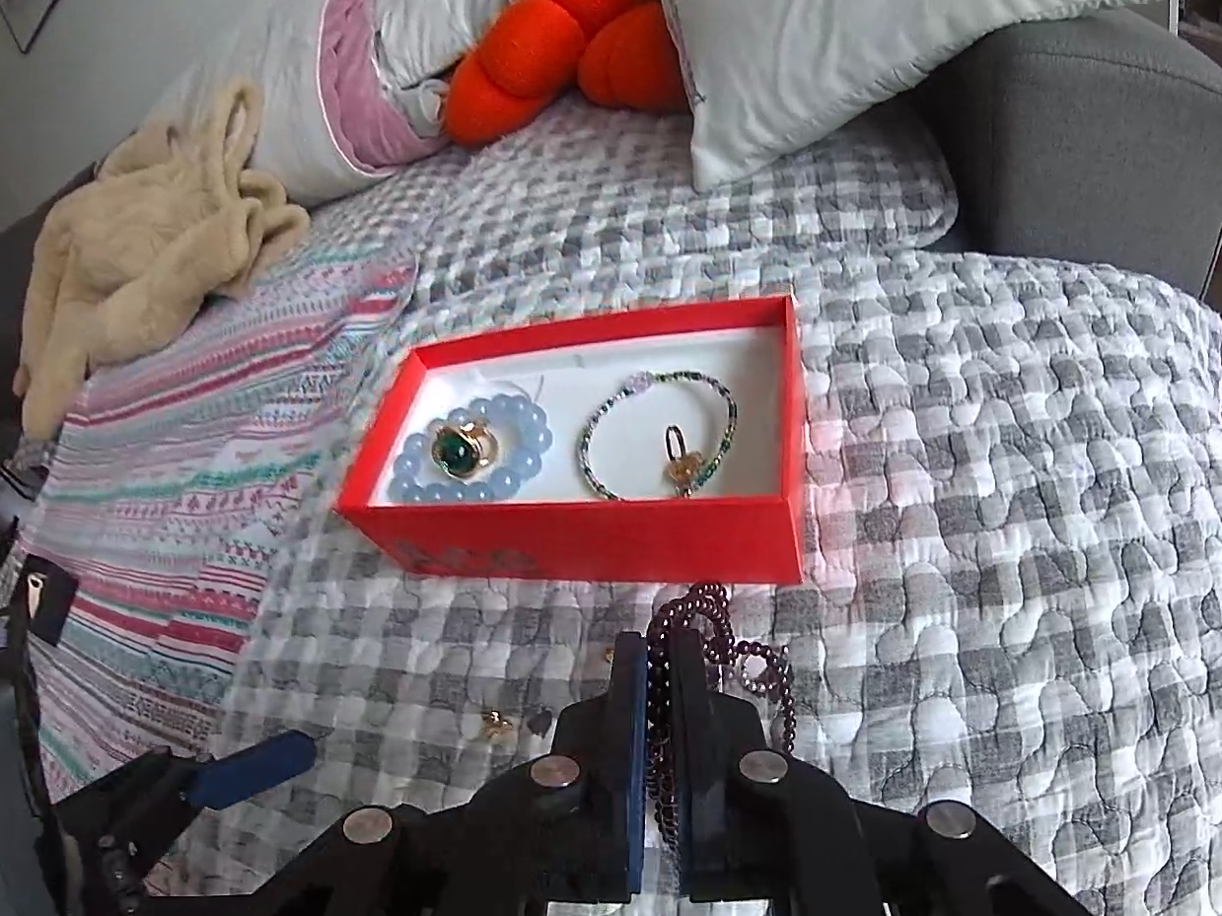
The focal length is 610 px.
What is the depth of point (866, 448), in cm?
24.0
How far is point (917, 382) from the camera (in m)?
0.254
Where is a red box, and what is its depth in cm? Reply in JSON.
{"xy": [729, 535], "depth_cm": 19.3}
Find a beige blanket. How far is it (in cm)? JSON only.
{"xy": [176, 224], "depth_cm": 63.3}
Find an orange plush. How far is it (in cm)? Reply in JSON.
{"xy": [592, 24], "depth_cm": 53.5}
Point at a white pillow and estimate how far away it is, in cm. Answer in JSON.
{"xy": [773, 36], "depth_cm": 30.2}
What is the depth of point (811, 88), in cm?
31.8
